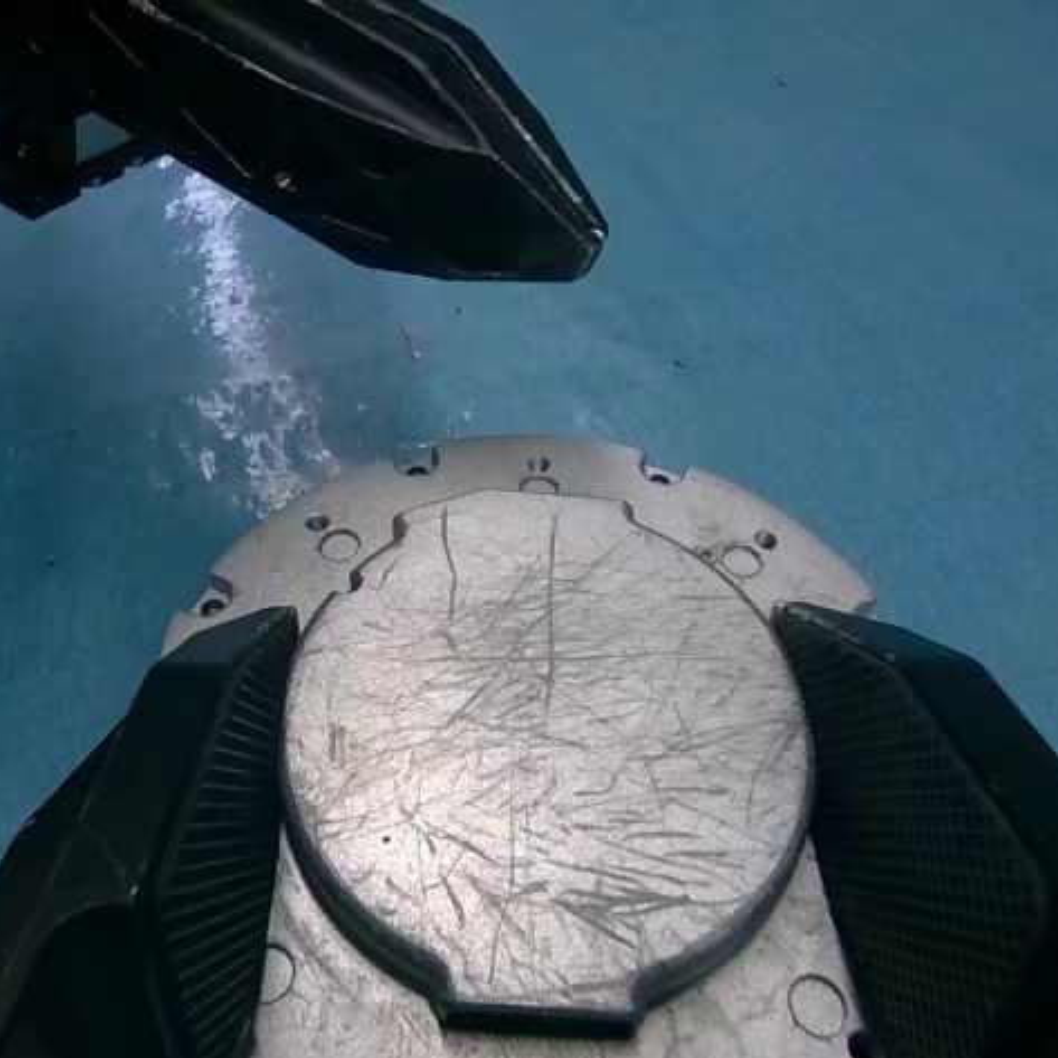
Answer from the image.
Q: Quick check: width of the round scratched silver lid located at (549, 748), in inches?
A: Around 2.1 inches.
